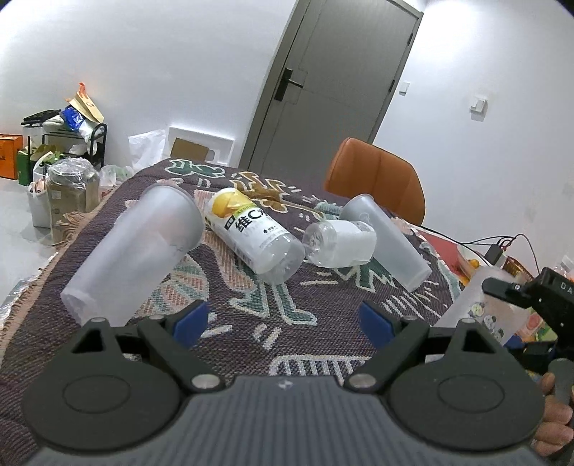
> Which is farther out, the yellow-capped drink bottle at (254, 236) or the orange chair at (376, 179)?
The orange chair is farther.
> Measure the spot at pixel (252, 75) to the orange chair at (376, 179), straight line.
I'd say 106.9 cm.
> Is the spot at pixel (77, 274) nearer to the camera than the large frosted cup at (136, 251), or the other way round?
The spot at pixel (77, 274) is closest.
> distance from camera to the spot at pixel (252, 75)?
Around 142.5 cm.
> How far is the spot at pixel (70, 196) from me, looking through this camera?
That's 90.9 cm.
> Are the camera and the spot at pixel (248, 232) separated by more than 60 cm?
No.
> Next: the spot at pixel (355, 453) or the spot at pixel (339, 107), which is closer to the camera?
That would be the spot at pixel (355, 453).
